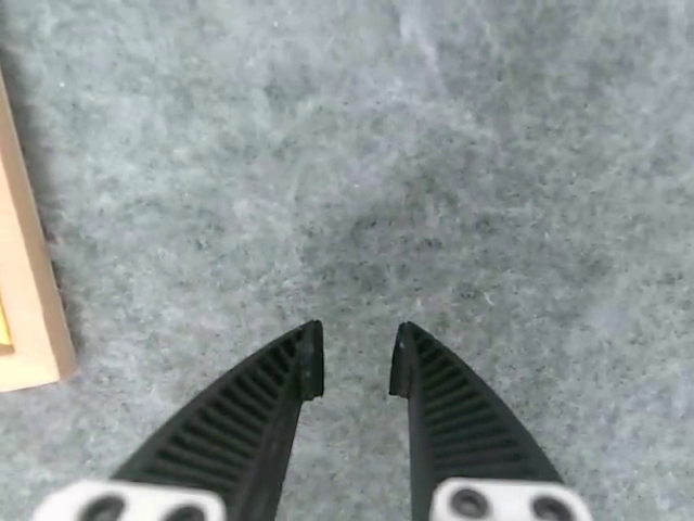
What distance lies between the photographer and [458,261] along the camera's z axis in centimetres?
14.0

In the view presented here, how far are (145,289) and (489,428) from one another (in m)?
0.099

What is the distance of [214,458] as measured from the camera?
0.273 feet

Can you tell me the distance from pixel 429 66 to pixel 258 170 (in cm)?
5.5

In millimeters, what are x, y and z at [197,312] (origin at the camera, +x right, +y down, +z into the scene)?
(-45, 14, 138)

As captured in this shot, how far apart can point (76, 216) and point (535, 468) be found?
0.128m

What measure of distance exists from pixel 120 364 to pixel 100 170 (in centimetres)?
5.4

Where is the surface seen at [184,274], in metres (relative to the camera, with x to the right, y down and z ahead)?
(-0.048, 0.004, 0.137)

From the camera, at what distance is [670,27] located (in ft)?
0.445

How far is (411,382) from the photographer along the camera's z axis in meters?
0.109

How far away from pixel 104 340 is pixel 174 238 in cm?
3.5

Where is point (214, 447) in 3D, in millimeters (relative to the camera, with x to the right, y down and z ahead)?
(-25, 32, 85)

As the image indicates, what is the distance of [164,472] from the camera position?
0.079 meters

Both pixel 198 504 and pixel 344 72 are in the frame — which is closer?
pixel 198 504

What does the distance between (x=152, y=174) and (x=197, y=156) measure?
0.013 metres

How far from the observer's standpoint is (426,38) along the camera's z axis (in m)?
0.132

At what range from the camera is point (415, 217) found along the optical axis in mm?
138

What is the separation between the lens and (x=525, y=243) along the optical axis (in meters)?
0.140

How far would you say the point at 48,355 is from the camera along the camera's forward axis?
128mm

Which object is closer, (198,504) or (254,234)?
(198,504)
